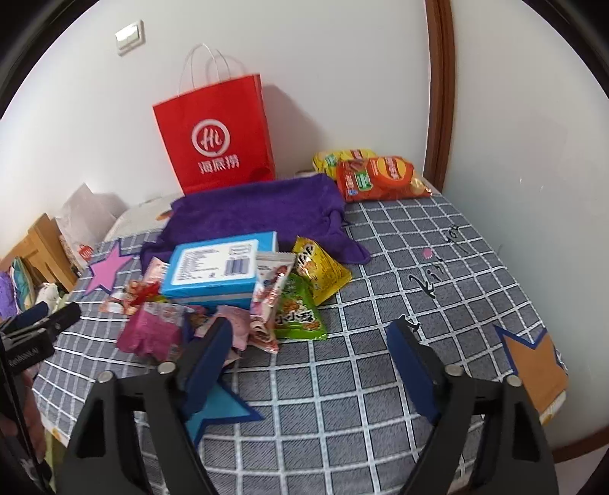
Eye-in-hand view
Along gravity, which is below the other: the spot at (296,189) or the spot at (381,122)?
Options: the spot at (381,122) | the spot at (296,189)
the spot at (296,189)
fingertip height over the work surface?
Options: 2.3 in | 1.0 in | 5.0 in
5.0 in
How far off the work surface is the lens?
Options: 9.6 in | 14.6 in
9.6 in
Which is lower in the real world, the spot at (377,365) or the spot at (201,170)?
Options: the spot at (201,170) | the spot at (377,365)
the spot at (377,365)
